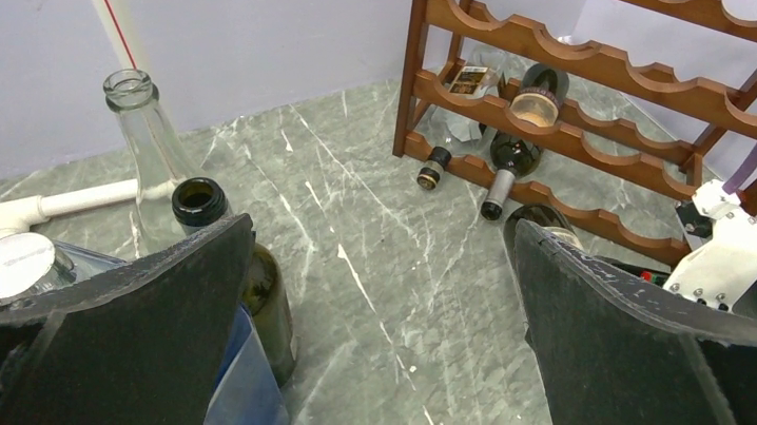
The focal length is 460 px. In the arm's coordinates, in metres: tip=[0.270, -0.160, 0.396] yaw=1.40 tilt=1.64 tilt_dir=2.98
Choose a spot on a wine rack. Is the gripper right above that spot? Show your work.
Wine rack: at (702, 98)
Going straight down, the gripper lands: below the picture
Offset right in the picture ~ 0.311 m
Offset up in the picture ~ 0.271 m
Picture right, in the arm's axes = (cos(yaw), sin(yaw)) = (cos(1.40), sin(1.40)) = (0.170, 0.985)
Picture up, in the arm's axes = (-sin(yaw), cos(yaw)) = (-0.985, 0.170)
Move = offset right * picture right + offset up * picture up = 0.311 * (0.170, 0.985) + 0.271 * (-0.985, 0.170) = (-0.214, 0.352) m
Target = tip + move = (0.270, -0.160) + (-0.214, 0.352) = (0.056, 0.192) m
Distance to move = sqrt((-0.214)**2 + 0.352**2) = 0.412 m
Lined up (within 0.02 m)? 0.412 >= 0.02, so no
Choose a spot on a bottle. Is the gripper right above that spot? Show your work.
Bottle: at (202, 208)
Going straight down, the gripper lands: below the picture
Offset right in the picture ~ -0.097 m
Offset up in the picture ~ 0.069 m
Picture right, in the arm's axes = (cos(yaw), sin(yaw)) = (cos(1.40), sin(1.40)) = (0.170, 0.985)
Picture up, in the arm's axes = (-sin(yaw), cos(yaw)) = (-0.985, 0.170)
Move = offset right * picture right + offset up * picture up = -0.097 * (0.170, 0.985) + 0.069 * (-0.985, 0.170) = (-0.084, -0.084) m
Target = tip + move = (0.270, -0.160) + (-0.084, -0.084) = (0.186, -0.244) m
Distance to move = sqrt((-0.084)**2 + (-0.084)**2) = 0.119 m
Lined up (within 0.02 m)? 0.119 >= 0.02, so no
